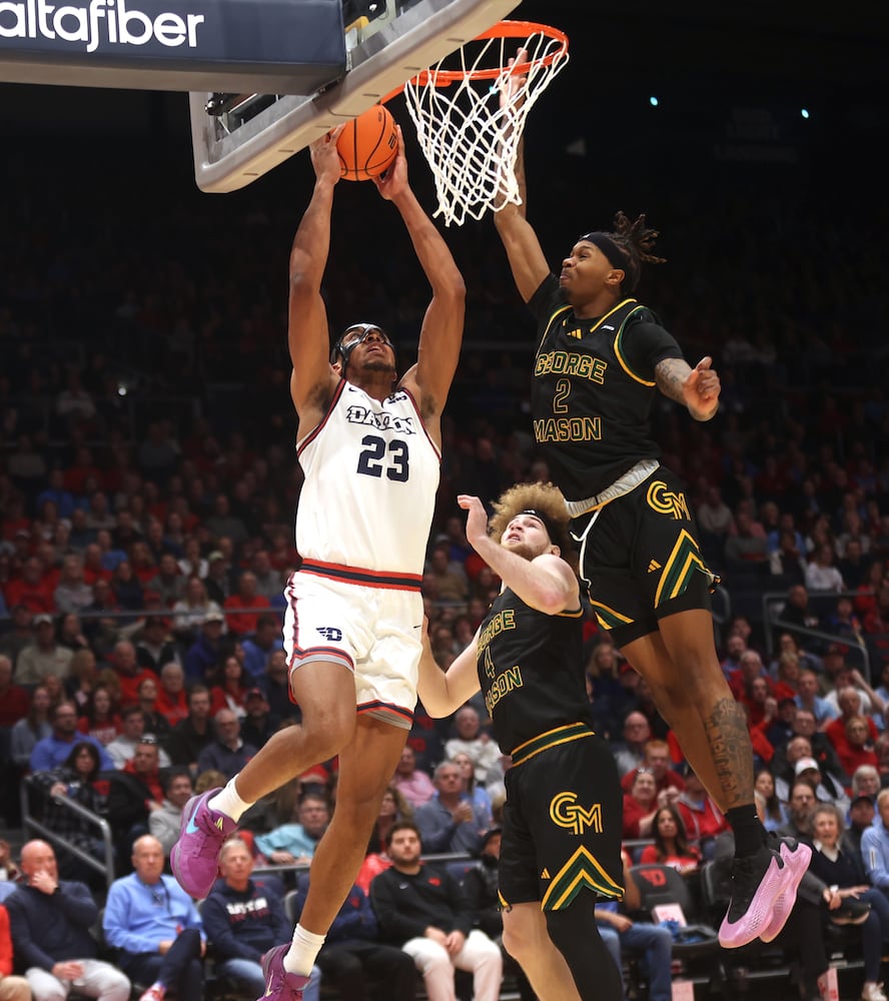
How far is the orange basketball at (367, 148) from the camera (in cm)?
592.6
